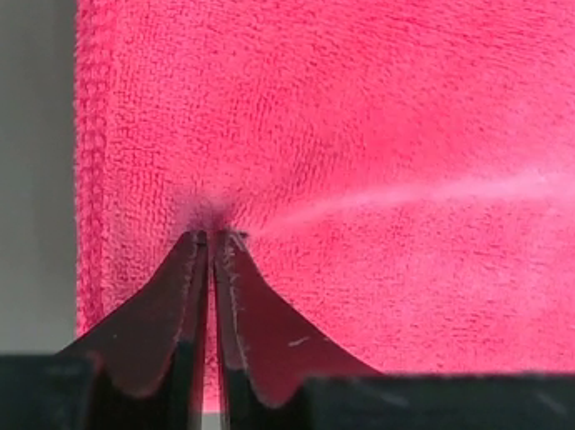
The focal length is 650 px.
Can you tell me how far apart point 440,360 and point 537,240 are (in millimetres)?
40

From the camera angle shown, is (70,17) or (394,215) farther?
(394,215)

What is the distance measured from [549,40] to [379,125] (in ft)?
0.15

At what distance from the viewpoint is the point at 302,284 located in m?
0.16

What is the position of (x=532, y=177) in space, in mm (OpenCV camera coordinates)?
(60, -10, 169)

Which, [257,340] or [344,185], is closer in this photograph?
[257,340]

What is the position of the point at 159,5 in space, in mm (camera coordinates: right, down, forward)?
(-27, -44, 133)

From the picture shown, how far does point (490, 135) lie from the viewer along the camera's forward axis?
6.35 inches

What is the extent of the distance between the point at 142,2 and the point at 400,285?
9.4 centimetres

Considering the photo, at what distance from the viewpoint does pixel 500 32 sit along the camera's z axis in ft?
0.51

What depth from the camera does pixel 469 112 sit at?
15.8 centimetres

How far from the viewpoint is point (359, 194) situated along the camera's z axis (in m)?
0.16

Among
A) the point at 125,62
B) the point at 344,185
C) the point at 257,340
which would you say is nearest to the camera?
the point at 257,340

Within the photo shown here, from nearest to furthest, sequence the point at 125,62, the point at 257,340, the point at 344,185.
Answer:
the point at 257,340, the point at 125,62, the point at 344,185

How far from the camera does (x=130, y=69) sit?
0.14m

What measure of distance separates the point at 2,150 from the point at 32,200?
14 mm

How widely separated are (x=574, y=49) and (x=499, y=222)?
0.04 metres

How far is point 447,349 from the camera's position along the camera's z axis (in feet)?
0.59

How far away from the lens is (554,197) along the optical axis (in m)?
0.17

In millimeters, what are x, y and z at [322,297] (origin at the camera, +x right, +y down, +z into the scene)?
(8, 20, 166)

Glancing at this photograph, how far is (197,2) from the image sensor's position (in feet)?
0.44

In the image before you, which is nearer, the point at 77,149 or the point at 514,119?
the point at 77,149

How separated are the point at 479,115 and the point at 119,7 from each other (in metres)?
0.09
